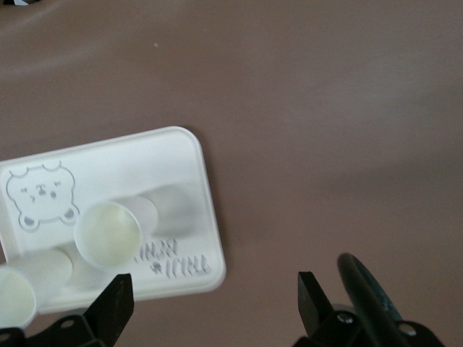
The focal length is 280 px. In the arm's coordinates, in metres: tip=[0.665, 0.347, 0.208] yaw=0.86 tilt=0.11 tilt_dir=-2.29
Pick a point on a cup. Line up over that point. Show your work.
Cup: pixel (111, 229)
Going straight down, the gripper lands at: (240, 201)
Error right in the picture ≈ -0.149 m
Error up in the picture ≈ -0.023 m
Picture right, in the arm's axes = (cos(yaw), sin(yaw)) = (cos(0.86), sin(0.86)) = (0.652, 0.758)
Picture up, in the arm's axes = (-sin(yaw), cos(yaw)) = (-0.758, 0.652)
Move = error right · picture right + error up · picture up = -0.149 · (0.652, 0.758) + (-0.023) · (-0.758, 0.652) = (-0.080, -0.128) m
Goal = tip + move = (0.665, 0.347) + (-0.080, -0.128) = (0.585, 0.219) m
Distance to move = √((-0.080)² + (-0.128)²) = 0.151 m
Lined up before moving (within 0.02 m)? 0.151 ≥ 0.02, so no
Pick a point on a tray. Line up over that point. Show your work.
Tray: pixel (48, 187)
Going straight down, the gripper lands at: (240, 201)
Error right in the picture ≈ -0.271 m
Error up in the picture ≈ 0.019 m
Picture right, in the arm's axes = (cos(yaw), sin(yaw)) = (cos(0.86), sin(0.86)) = (0.652, 0.758)
Picture up, in the arm's axes = (-sin(yaw), cos(yaw)) = (-0.758, 0.652)
Move = error right · picture right + error up · picture up = -0.271 · (0.652, 0.758) + 0.019 · (-0.758, 0.652) = (-0.191, -0.193) m
Goal = tip + move = (0.665, 0.347) + (-0.191, -0.193) = (0.474, 0.154) m
Distance to move = √((-0.191)² + (-0.193)²) = 0.272 m
Lined up before moving (within 0.02 m)? 0.272 ≥ 0.02, so no
